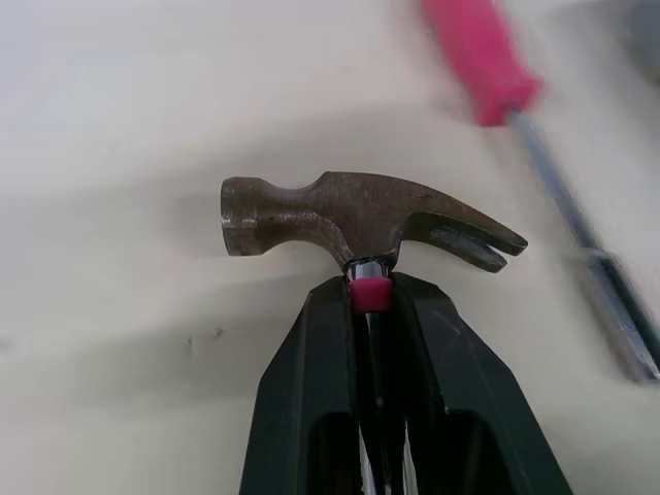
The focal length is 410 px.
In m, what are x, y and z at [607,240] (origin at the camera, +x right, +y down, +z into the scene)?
(0.074, -0.002, 0.109)

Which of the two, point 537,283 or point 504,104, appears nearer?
point 537,283

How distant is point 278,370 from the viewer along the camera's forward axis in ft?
0.22

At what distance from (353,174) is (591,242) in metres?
0.07

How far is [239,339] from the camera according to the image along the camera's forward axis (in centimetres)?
10.2

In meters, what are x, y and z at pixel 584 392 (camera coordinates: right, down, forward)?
(0.058, 0.033, 0.093)

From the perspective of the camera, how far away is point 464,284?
109 millimetres

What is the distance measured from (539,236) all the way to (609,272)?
0.02m

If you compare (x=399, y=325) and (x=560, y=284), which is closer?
(x=399, y=325)

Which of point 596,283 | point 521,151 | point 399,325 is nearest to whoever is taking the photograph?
point 399,325

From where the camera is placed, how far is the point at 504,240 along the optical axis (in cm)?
9.8

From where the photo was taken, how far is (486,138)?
12.7 cm

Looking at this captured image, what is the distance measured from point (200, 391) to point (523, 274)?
0.09 meters

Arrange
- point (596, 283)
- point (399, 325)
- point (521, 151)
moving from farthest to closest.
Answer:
point (521, 151) > point (596, 283) > point (399, 325)

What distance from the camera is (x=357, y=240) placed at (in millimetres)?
94

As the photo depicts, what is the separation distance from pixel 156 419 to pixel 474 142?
11.7 cm

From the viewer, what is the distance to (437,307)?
0.08 m

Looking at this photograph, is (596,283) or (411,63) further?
(411,63)

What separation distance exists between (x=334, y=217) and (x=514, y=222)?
5.5 centimetres

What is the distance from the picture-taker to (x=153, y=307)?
0.352ft

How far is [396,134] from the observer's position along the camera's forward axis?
0.13 metres

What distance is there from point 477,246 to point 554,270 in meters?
0.02

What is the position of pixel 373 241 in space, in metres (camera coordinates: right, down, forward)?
(0.009, -0.002, 0.095)
